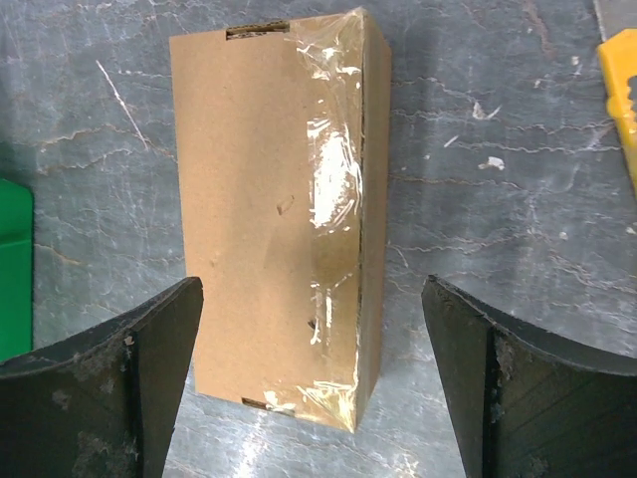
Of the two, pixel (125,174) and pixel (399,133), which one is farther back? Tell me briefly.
Pixel (125,174) is further away.
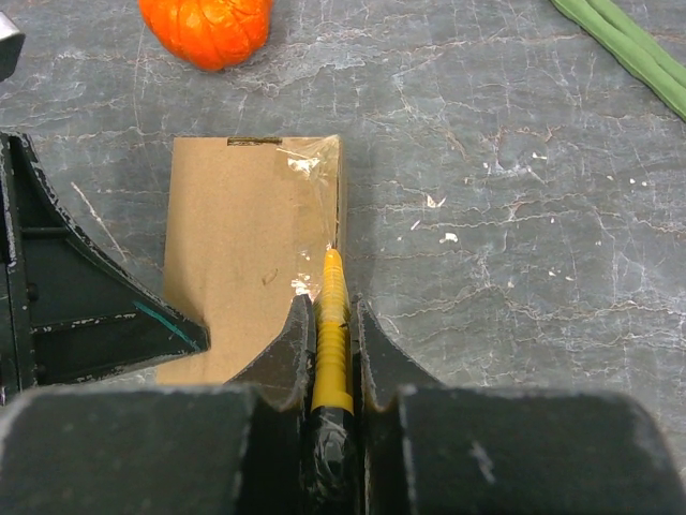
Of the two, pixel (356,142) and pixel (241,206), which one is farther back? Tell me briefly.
Pixel (356,142) is further away.
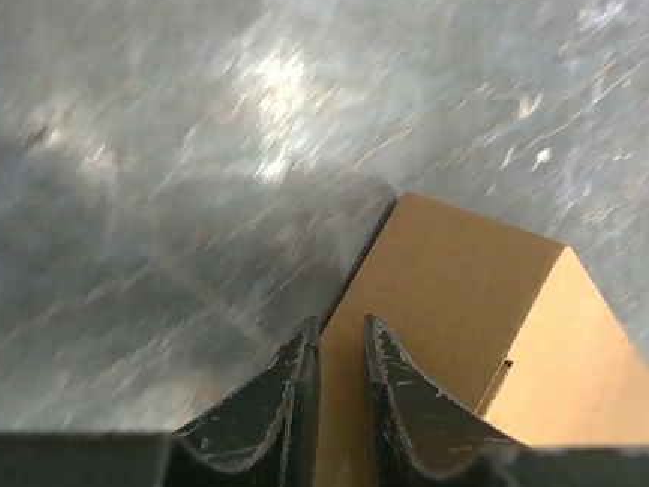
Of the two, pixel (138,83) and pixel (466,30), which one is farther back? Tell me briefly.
Pixel (466,30) is further away.
